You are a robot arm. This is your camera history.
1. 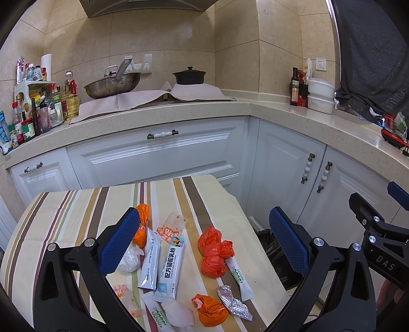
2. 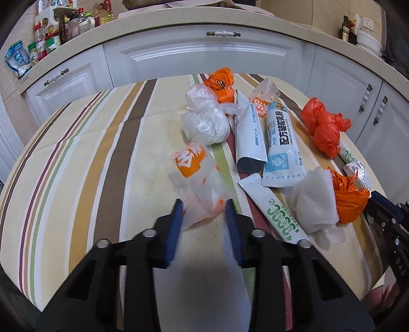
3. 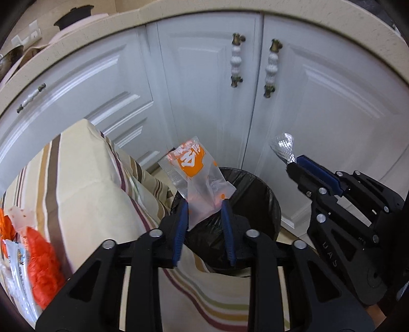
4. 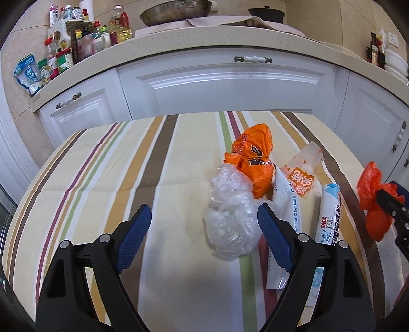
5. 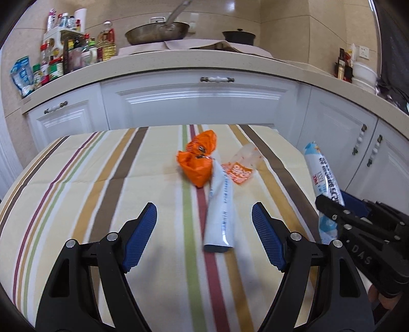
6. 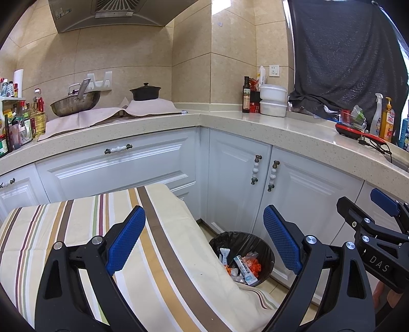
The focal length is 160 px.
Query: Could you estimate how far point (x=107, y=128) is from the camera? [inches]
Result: Approximately 19.6 in.
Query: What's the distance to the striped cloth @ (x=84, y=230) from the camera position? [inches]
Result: Approximately 12.0 in.
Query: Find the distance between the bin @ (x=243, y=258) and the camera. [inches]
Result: Approximately 21.1 in.
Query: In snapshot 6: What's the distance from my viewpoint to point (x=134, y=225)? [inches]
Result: Approximately 3.7 in.
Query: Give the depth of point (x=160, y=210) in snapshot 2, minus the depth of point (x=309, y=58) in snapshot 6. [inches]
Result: -23.5 in.
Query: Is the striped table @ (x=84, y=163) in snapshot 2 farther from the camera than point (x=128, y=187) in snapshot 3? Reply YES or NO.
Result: NO.
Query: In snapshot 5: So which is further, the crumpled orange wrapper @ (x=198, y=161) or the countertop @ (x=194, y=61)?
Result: The countertop.
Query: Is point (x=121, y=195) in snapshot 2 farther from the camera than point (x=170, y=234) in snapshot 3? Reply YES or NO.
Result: YES.
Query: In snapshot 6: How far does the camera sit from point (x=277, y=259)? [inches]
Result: Approximately 22.8 in.
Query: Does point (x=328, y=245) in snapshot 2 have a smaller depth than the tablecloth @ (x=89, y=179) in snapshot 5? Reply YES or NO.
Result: YES.
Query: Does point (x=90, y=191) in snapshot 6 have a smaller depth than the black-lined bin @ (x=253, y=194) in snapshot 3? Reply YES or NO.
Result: NO.
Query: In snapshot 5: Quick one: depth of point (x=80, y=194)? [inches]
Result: Approximately 7.9 in.
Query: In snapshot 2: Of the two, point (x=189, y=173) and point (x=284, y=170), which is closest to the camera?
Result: Point (x=189, y=173).
